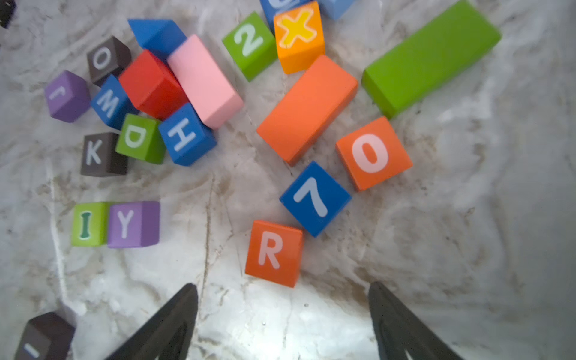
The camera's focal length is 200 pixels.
Question: Left/right offset of the pink brick near column 217, row 101 with respect to the end effector? (Unit: mm) Leave out the unit. Use signs: + is left.
Answer: 45

Question: hand lined up w/ the orange brick near column 370, row 150 to within 31 millimetres? Yes or no?
Answer: No

Question: To reach the block near column 459, row 36, how far do I go left or right, up or down, forward or back? (Unit: mm) Leave out the unit. Count left and down and forward as positive.
Answer: -89, -103, 62

Question: Figure out if the end effector must move up or down in its own image frame to point at the pink brick near column 217, row 101.
Answer: up

Question: Give the up/down error between the gripper's forward axis and the green brick near column 259, row 49, measured in the wrist camera view. (Unit: mm) Leave out the unit. Positive means down.
Answer: -100

Question: How far must the jaws travel forward to reach the level of the green brick near column 259, row 49? (Unit: mm) Leave out the unit.
Answer: 90

